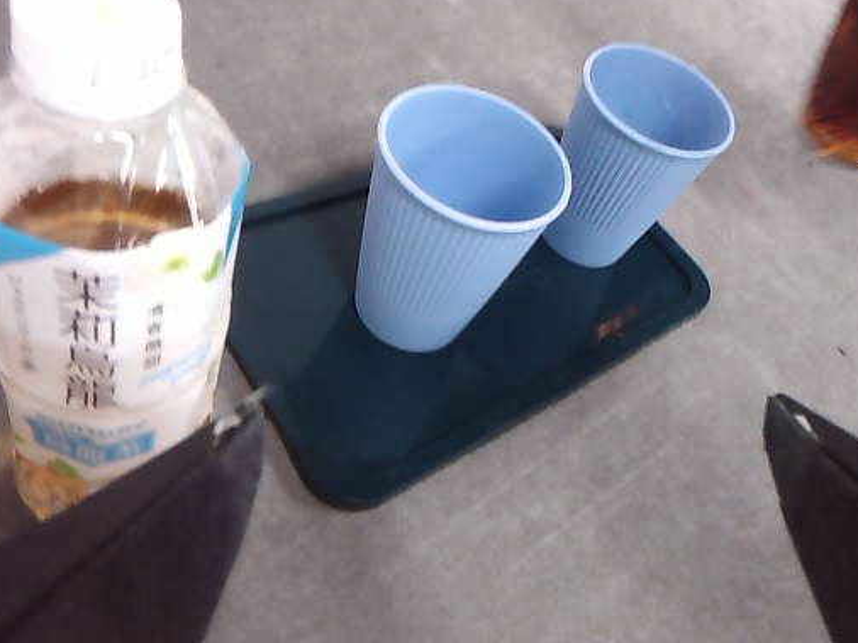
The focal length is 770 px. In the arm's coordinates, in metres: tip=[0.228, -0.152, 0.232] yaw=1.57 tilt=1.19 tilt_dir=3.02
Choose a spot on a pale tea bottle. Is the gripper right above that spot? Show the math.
Pale tea bottle: at (105, 236)
Spot straight below the gripper: below the picture
Error right in the picture ≈ -0.083 m
Error up in the picture ≈ 0.050 m
Picture right, in the arm's axes = (cos(yaw), sin(yaw)) = (cos(1.57), sin(1.57)) = (0.001, 1.000)
Picture up, in the arm's axes = (-sin(yaw), cos(yaw)) = (-1.000, 0.001)
Move = error right × picture right + error up × picture up = -0.083 × (0.001, 1.000) + 0.050 × (-1.000, 0.001) = (-0.050, -0.083) m
New position = tip + move = (0.228, -0.152) + (-0.050, -0.083) = (0.178, -0.235) m
Distance to move = √((-0.050)² + (-0.083)²) = 0.097 m
Lined up (within 0.02 m)? 0.097 ≥ 0.02, so no
